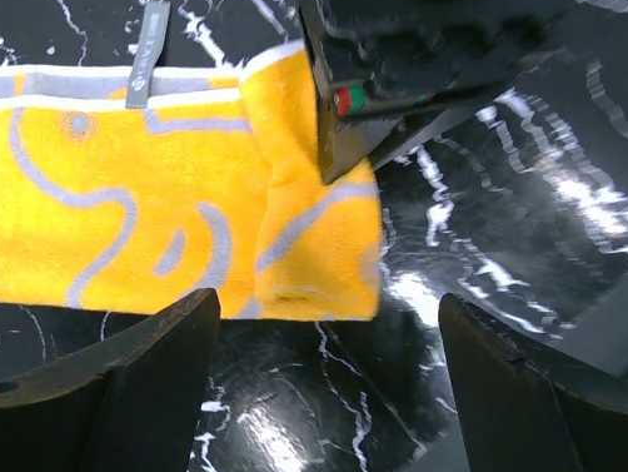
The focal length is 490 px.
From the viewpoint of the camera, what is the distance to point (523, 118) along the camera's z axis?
0.779ft

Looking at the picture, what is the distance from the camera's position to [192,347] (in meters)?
0.126

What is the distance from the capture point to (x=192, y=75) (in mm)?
263

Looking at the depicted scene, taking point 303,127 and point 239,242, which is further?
point 239,242

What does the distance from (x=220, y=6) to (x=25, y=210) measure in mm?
149

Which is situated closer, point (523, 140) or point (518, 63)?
point (518, 63)

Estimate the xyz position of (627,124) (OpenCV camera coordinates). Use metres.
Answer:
(0.152, -0.054, 0.230)

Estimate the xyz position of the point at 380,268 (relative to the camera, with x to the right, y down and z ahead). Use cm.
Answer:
(3.2, 1.6, 23.4)

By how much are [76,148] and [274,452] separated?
0.183 meters

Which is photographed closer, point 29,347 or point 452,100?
point 452,100

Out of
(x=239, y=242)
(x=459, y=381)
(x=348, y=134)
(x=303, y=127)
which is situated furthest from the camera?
(x=239, y=242)

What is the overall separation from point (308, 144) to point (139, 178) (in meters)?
0.092

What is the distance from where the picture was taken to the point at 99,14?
28.0 cm

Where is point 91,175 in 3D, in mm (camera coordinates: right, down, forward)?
(-113, -31, 253)

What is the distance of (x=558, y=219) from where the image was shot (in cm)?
22.7

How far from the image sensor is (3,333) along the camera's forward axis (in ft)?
0.838

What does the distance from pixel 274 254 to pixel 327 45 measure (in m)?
0.116

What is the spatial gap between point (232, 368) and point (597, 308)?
174 millimetres

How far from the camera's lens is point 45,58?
0.280 m

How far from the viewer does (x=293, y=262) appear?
222 mm

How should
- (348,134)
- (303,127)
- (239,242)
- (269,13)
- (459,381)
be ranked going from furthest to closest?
1. (269,13)
2. (239,242)
3. (303,127)
4. (348,134)
5. (459,381)

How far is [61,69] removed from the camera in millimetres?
276

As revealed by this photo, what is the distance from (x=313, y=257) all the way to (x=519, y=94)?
0.433 feet
